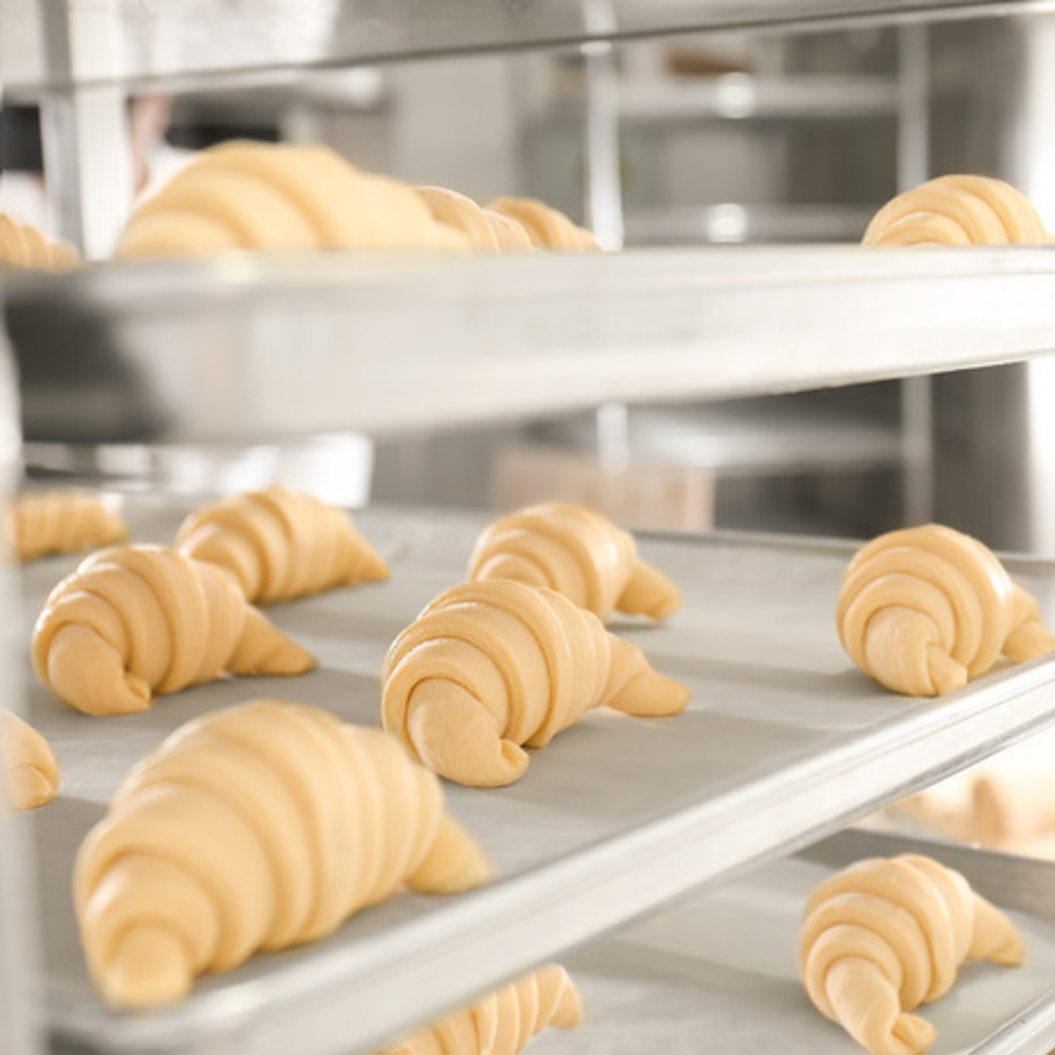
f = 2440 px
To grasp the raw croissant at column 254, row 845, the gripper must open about 2.8 inches.
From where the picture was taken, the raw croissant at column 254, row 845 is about 27.6 inches away.
